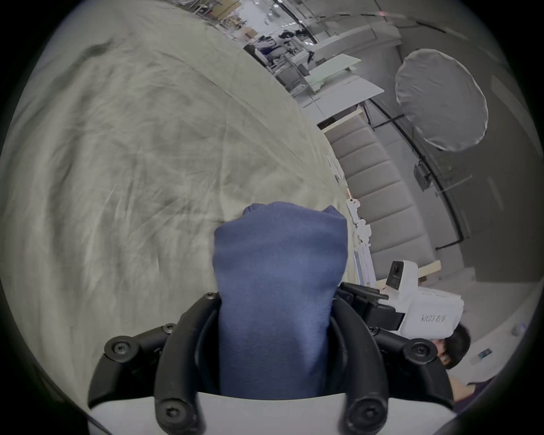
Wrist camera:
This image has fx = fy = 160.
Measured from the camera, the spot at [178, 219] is 0.090 m away.
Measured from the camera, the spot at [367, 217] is 0.793 m away.
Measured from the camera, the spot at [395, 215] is 0.691 m away.
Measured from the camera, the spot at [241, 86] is 0.248 m away.
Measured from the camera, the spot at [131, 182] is 0.069 m away.
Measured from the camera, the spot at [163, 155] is 0.092 m away.
